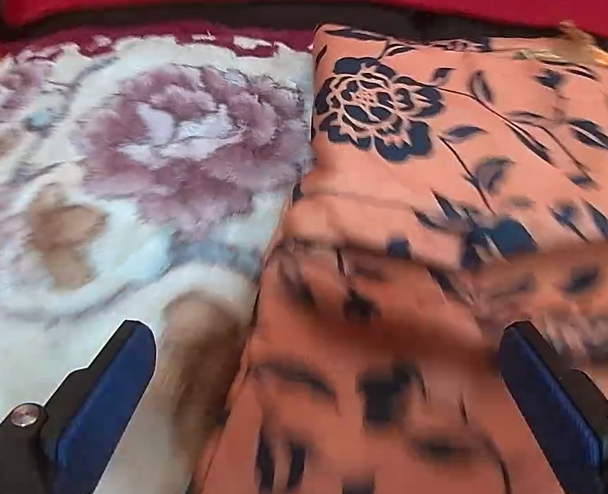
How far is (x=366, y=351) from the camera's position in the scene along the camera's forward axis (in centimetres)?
13.8

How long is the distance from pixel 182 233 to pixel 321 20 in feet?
0.82

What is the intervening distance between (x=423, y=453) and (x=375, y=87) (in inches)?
6.56

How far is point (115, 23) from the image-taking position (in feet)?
1.17

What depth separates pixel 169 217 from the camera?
186 mm

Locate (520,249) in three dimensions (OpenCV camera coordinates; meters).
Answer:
(0.080, 0.002, 0.144)

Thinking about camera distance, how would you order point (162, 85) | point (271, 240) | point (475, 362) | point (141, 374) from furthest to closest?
point (162, 85), point (271, 240), point (475, 362), point (141, 374)

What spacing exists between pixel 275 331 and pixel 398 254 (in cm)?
5.1

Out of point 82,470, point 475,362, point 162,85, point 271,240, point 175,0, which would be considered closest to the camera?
point 82,470

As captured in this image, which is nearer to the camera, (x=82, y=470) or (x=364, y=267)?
(x=82, y=470)

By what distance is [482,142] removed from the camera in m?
0.18

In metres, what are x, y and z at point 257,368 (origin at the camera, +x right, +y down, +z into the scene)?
(-0.016, 0.042, 0.142)

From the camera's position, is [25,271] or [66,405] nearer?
[66,405]

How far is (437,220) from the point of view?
156 millimetres

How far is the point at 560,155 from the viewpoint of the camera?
169 millimetres

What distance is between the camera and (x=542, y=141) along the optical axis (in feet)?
0.58

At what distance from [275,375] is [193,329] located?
1.49 inches

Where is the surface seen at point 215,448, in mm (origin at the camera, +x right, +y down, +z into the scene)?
(-29, 67, 128)

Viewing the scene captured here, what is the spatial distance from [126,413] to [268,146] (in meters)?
0.16

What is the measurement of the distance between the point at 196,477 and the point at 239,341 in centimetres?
5.4

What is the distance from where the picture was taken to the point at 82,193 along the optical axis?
186 mm

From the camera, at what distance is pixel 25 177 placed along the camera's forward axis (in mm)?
192

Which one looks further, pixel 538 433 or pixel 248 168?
pixel 248 168
